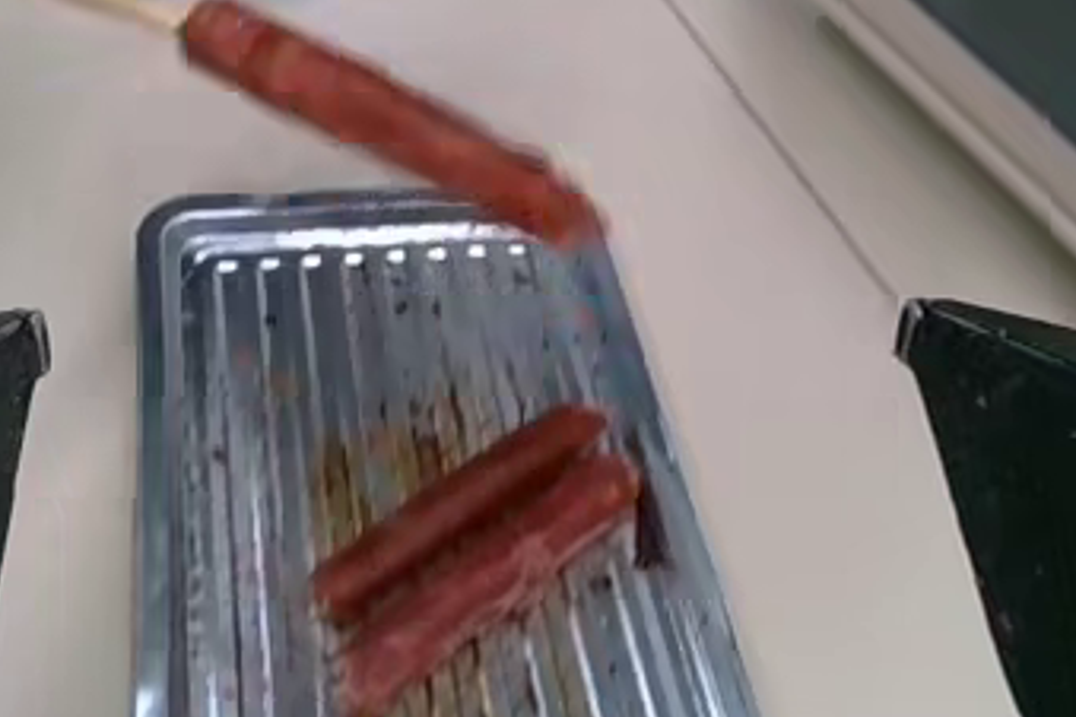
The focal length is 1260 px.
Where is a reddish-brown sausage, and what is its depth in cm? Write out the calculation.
Pixel: (493, 578)
Edge pixels: (340, 693), (637, 470)
Apparent size = √((637 - 340)² + (693 - 470)²) = 371 px
Physical size ≈ 9.0 cm
Distance = focal length × physical size / apparent size = 1260 × 9.0 / 371 = 30.6 cm
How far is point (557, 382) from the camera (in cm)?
34.1
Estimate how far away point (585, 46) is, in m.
0.47
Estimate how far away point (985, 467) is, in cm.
9.0
